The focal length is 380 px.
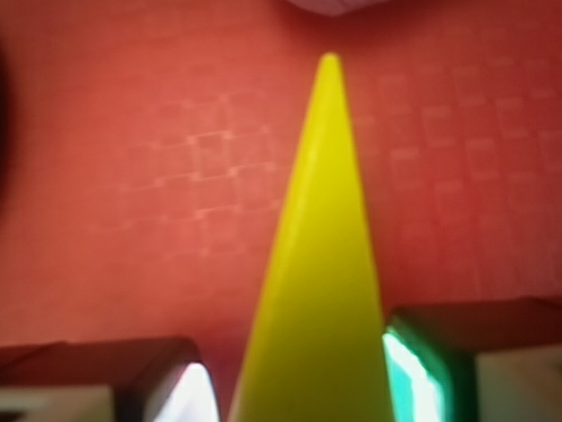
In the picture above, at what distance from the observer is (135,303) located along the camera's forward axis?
0.265 ft

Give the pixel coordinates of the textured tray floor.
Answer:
[493, 167]

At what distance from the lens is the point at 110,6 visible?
0.089 metres

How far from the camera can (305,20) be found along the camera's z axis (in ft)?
0.278

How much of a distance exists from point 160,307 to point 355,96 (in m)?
0.062

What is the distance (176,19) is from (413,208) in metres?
0.069

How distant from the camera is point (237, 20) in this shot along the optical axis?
0.282 feet

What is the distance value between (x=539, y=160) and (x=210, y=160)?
72mm

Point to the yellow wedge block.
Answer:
(314, 337)

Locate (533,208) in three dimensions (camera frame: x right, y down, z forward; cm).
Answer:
(5.4, -0.1, 7.6)

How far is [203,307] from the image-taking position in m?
0.079

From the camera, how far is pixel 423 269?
0.251ft

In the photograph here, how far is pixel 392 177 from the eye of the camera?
0.260 ft

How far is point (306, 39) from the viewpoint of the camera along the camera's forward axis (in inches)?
3.31

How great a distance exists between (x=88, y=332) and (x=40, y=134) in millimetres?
47

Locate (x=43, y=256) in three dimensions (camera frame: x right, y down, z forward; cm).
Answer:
(-5.4, 1.0, 8.4)
